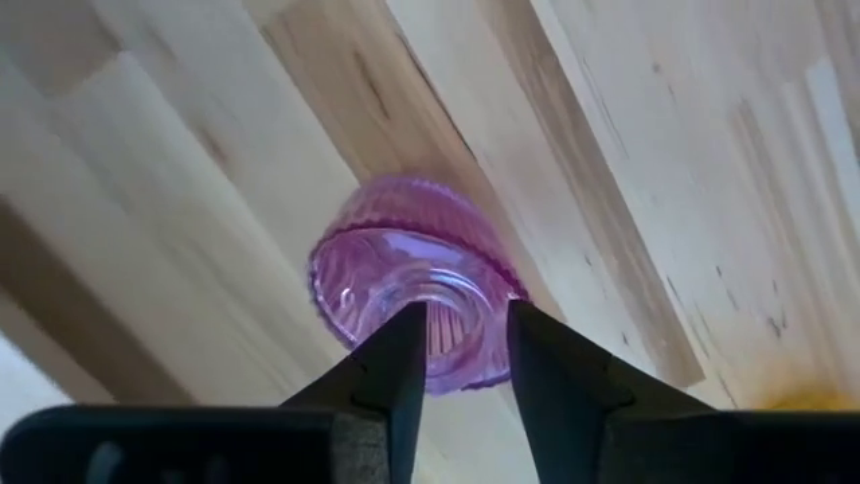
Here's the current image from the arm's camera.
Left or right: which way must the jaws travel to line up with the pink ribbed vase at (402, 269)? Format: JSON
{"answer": "left"}
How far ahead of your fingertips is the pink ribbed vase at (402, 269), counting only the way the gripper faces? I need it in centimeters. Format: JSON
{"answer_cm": 1.7}
